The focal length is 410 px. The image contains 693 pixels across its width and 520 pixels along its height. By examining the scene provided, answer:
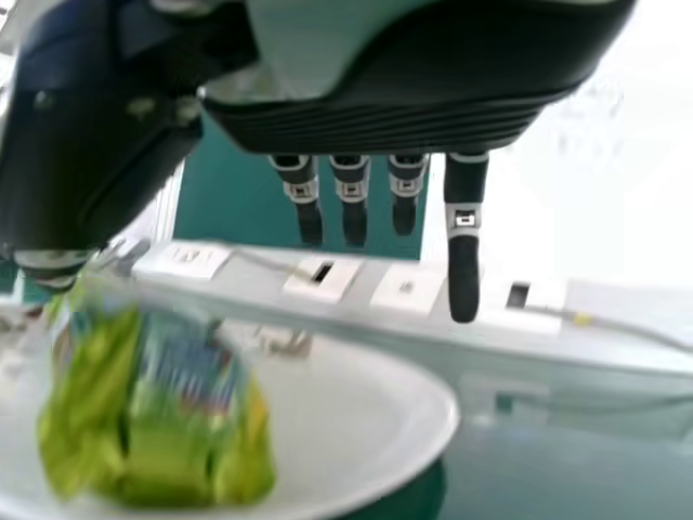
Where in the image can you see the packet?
(164,412)

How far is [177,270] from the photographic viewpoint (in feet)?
2.49

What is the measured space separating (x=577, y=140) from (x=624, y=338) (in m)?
0.28

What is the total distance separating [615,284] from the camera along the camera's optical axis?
0.45 meters

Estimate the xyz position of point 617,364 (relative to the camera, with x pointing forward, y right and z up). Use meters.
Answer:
(0.378, 0.263, -0.111)

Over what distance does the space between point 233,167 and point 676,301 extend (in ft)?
2.67

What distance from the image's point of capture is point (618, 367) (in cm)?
37.6

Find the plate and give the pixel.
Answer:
(368, 416)

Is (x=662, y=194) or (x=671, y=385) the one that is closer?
(x=671, y=385)

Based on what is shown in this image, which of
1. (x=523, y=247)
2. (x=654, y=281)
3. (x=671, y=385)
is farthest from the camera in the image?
(x=523, y=247)

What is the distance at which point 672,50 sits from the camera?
0.44 metres

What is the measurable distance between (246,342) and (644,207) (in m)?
0.50

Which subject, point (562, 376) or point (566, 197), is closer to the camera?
point (562, 376)

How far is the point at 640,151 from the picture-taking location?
467 mm

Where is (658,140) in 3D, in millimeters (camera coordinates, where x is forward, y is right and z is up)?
(454, 390, 162)

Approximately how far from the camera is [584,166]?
0.51 m

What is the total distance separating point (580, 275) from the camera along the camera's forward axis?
1.608 ft

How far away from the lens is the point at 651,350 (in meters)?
0.36

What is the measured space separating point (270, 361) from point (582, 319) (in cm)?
34.2
